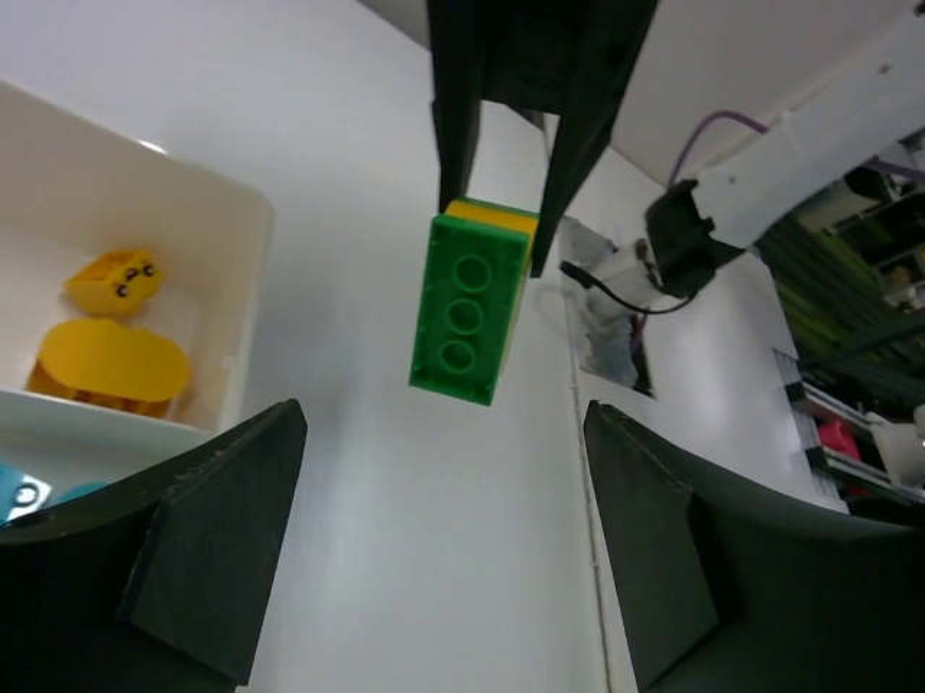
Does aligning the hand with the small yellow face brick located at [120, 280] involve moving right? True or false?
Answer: False.
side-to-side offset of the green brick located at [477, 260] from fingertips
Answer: Right by 0.4 in.
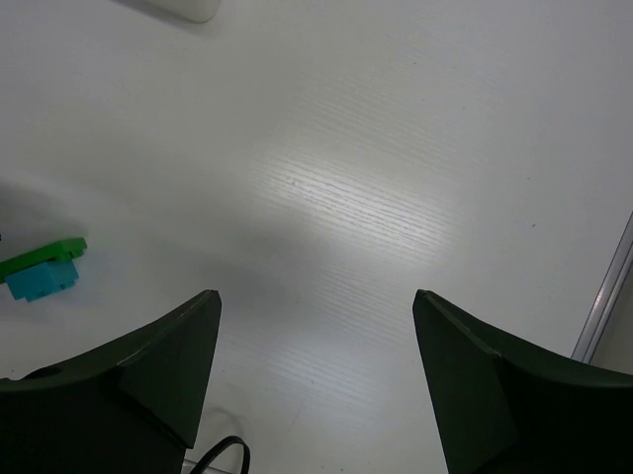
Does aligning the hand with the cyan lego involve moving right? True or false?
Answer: False.
